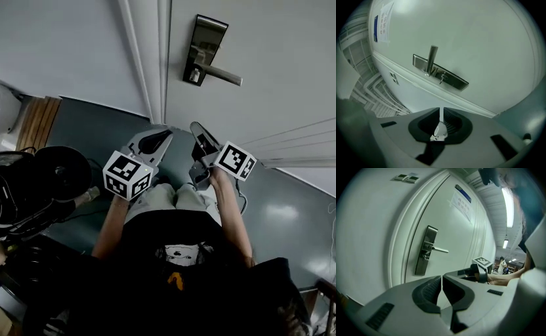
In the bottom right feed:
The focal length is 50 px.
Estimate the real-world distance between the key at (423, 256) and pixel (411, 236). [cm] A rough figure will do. 14 cm
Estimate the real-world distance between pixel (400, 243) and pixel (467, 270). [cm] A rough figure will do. 32 cm
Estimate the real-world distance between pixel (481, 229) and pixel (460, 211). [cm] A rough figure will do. 56 cm
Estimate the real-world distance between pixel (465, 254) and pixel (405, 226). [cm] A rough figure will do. 56 cm
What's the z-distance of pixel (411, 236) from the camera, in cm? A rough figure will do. 25 cm
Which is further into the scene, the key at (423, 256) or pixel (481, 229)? pixel (481, 229)
